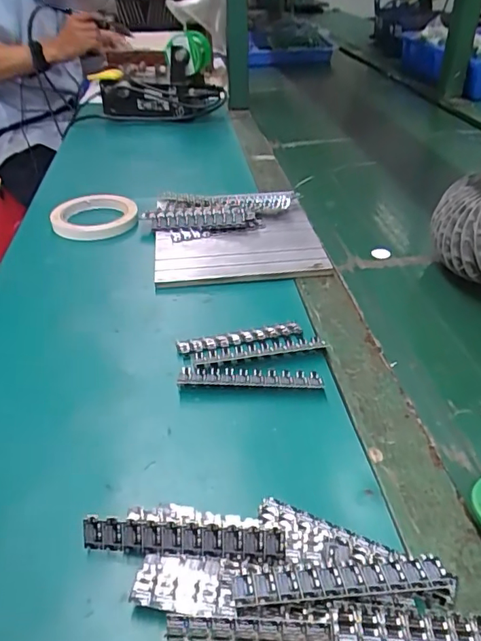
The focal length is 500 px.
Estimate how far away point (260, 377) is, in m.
0.381
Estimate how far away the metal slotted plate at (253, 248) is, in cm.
55.7
